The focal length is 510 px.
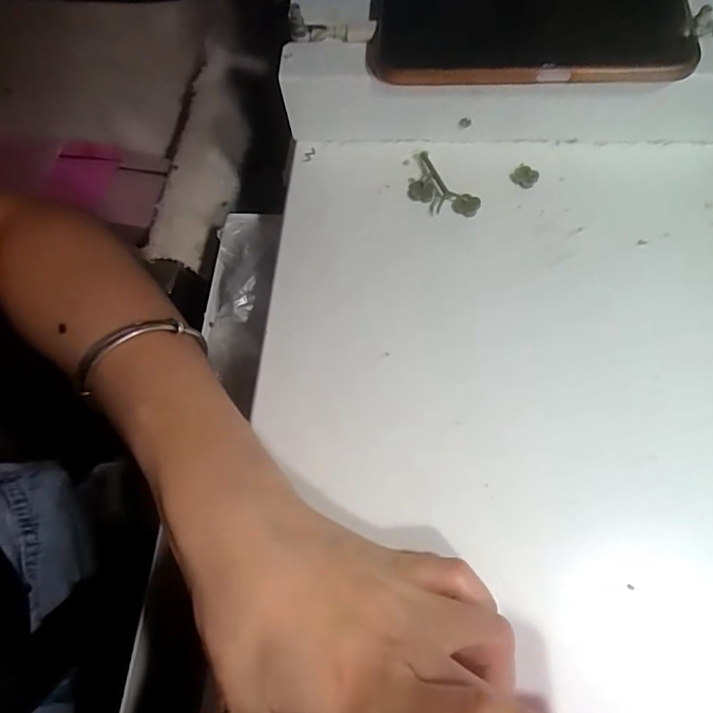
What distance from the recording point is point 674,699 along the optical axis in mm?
198

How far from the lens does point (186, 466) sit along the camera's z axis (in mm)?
188

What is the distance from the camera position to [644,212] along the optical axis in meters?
0.275

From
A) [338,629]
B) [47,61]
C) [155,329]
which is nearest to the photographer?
[338,629]

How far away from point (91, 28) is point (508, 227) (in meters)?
0.532

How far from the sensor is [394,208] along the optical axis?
29.1 cm

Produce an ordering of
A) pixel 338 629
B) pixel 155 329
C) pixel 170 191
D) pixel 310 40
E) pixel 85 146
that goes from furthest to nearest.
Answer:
pixel 85 146 > pixel 170 191 > pixel 310 40 > pixel 155 329 > pixel 338 629

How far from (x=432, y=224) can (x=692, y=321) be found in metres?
0.145

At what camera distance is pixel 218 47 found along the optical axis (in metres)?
0.451

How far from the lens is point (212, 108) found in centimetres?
43.0

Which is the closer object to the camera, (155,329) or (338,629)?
(338,629)

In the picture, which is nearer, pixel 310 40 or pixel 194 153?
pixel 310 40

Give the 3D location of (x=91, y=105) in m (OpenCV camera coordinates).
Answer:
(-0.255, -0.243, 0.501)

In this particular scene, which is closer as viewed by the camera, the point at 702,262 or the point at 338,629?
the point at 338,629

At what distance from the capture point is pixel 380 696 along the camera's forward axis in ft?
0.508

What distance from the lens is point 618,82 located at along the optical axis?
0.255 meters

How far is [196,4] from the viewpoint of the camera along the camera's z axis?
51.0 centimetres

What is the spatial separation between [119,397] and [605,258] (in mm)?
248

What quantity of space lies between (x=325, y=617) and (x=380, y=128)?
25.9cm

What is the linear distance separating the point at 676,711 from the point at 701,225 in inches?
9.24

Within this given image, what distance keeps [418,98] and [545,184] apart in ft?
0.286

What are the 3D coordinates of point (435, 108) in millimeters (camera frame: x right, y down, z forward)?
(45, -139, 283)

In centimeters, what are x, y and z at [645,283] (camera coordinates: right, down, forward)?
(15.4, -3.9, 26.3)
